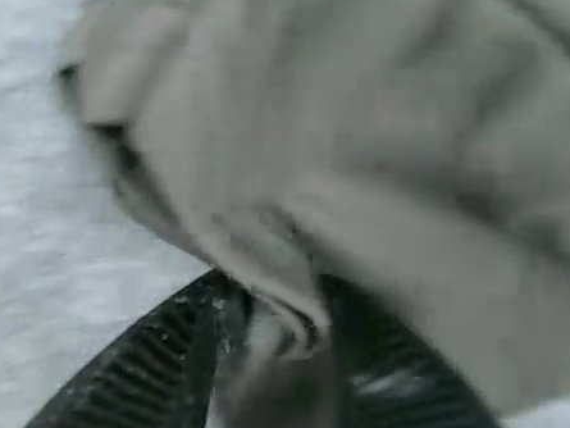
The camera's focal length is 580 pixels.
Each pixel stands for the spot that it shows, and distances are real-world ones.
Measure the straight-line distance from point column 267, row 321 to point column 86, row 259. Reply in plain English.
The direct distance between point column 267, row 321 and point column 86, row 259 works out to 3.7 cm.
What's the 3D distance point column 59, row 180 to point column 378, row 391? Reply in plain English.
The distance of point column 59, row 180 from point column 378, row 391 is about 6.5 cm.
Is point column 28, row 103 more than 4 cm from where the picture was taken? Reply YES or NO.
YES
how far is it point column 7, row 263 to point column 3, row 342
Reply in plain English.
distance from point column 7, row 263 to point column 3, row 342 is roughly 1.9 cm
